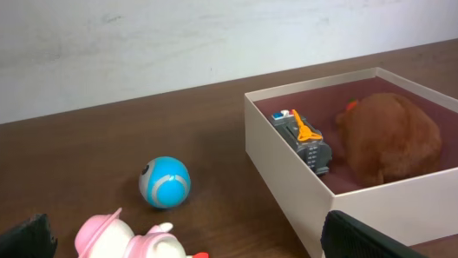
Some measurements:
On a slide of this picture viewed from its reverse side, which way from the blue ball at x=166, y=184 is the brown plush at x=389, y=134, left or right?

left

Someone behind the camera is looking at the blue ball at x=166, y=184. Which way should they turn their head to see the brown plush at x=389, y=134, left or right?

right

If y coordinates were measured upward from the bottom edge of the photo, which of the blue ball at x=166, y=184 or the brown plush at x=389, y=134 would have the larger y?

the brown plush

